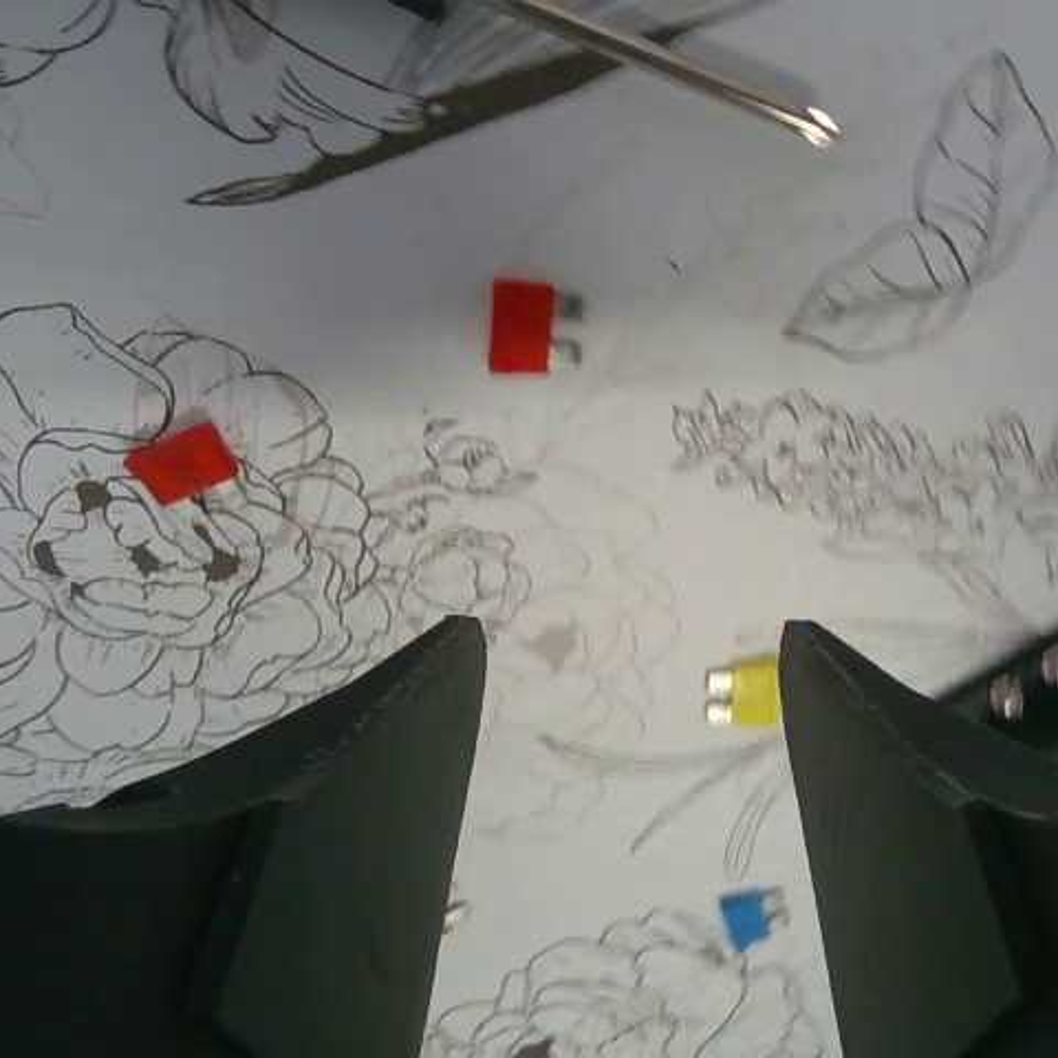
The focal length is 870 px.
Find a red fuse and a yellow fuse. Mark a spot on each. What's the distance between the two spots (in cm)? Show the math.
Red fuse: at (186, 463), depth ≈ 17.7 cm
Yellow fuse: at (746, 695), depth ≈ 22.2 cm
Offset in the image plane ≈ 13.3 cm
Depth offset = 22.2 - 17.7 = 4.5 cm
Total distance = sqrt(offset in the image plane^2 + depth offset^2) = sqrt(13.3^2 + 4.5^2) = 14.0 cm
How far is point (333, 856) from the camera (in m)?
0.077
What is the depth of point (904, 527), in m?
0.208
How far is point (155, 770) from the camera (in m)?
0.211
